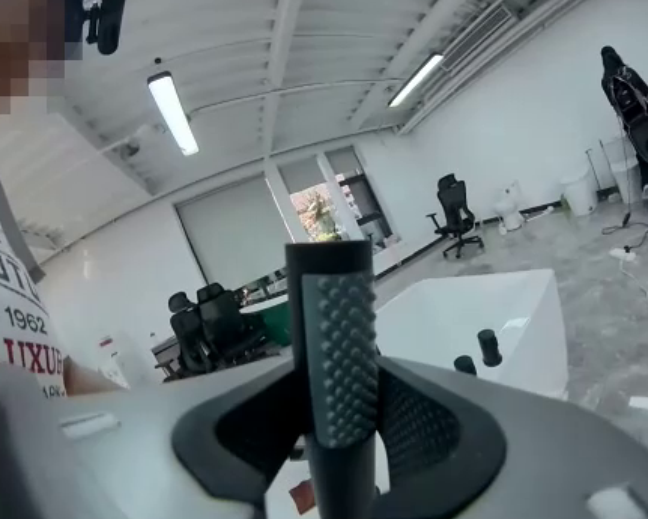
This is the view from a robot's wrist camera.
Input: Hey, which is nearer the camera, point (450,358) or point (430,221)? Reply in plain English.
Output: Of point (450,358) and point (430,221), the one in front from the camera's view is point (450,358).
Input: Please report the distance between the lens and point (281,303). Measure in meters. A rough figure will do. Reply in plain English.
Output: The z-distance from the camera to point (281,303) is 2.9 meters.
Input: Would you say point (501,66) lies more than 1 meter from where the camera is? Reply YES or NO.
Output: YES.
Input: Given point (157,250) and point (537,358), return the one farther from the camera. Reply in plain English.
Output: Comparing how far point (157,250) and point (537,358) are from the camera, the farther is point (157,250).
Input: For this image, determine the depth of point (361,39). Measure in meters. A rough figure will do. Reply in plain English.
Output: From where the picture was taken, point (361,39) is about 1.9 meters away.
